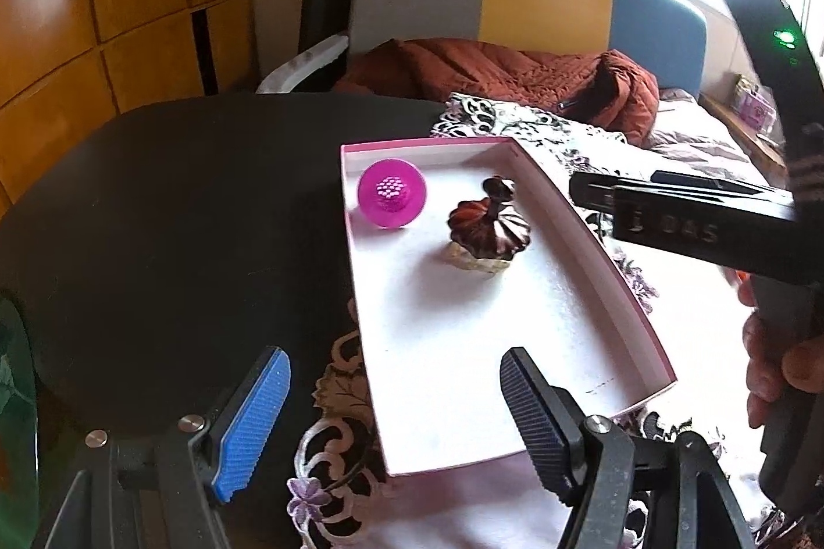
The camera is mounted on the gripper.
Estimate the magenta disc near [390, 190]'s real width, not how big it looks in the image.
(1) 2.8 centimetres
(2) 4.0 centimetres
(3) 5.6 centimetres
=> 3
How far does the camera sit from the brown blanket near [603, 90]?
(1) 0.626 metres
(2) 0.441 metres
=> 1
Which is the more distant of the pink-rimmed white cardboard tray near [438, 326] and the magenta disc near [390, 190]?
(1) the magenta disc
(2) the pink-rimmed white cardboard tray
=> 1
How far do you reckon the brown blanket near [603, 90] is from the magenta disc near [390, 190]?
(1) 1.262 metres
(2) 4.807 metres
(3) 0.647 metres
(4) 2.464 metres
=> 3
